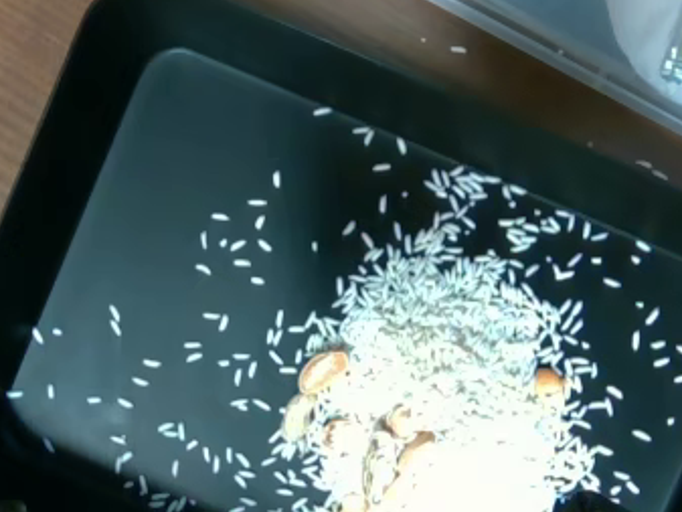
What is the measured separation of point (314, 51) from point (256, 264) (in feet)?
0.26

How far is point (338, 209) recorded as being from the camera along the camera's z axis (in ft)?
0.82

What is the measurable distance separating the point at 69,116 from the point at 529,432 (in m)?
0.20

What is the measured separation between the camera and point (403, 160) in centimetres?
25.4

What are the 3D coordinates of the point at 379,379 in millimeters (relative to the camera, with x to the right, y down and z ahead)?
(14, 46, 247)

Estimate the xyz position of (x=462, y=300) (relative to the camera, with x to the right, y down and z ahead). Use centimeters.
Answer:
(4.5, 1.7, 25.1)

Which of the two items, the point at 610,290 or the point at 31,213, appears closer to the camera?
the point at 31,213

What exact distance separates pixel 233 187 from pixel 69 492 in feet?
0.43

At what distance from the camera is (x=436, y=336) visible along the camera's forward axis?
24.9 centimetres

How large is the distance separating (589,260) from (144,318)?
6.69 inches

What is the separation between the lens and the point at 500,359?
0.25 metres

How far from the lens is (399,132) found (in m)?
0.25

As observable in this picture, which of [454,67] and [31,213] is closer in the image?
[31,213]

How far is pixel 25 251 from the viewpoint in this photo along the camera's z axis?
226mm

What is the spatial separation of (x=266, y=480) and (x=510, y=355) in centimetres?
10.4

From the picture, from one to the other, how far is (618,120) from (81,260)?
0.692 ft

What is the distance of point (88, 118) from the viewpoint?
0.23 metres

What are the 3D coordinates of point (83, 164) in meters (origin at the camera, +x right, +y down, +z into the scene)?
(-0.096, -0.034, 0.239)

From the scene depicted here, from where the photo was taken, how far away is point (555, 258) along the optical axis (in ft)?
0.84

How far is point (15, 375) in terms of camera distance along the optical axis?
0.24 metres
